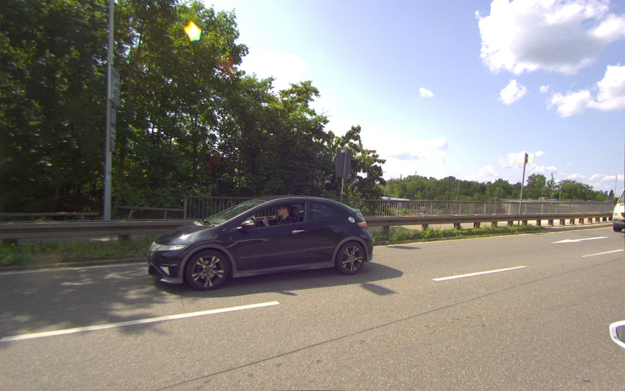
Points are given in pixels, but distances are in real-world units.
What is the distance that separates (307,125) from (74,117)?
7880mm

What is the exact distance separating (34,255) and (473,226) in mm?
14100

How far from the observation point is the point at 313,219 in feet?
20.1

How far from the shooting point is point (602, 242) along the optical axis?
11.3 metres

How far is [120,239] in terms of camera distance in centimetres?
725

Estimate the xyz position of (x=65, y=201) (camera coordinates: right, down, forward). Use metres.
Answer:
(-10.45, 0.16, 13.43)

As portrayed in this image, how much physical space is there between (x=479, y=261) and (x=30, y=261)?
931 centimetres

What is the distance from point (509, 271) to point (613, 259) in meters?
4.00

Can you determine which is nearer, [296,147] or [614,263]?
[614,263]

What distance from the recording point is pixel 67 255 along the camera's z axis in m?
6.55

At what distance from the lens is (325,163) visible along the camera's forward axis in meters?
13.8

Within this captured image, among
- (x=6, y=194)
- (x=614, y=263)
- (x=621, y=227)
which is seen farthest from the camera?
(x=621, y=227)

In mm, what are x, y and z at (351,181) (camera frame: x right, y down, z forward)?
(2253, -959, 19922)

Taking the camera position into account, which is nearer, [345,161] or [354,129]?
[345,161]

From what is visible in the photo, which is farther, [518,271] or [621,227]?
[621,227]

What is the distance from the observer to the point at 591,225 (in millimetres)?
17827

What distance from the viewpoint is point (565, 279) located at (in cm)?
602

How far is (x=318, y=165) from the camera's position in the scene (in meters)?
13.2

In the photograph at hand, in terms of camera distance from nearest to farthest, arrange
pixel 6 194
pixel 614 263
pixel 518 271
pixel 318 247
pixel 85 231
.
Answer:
pixel 318 247, pixel 518 271, pixel 85 231, pixel 614 263, pixel 6 194

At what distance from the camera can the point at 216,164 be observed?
14665 millimetres

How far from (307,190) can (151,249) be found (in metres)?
11.4

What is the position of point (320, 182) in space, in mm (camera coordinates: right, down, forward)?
(294, -852, 18487)

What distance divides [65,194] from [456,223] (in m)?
16.7
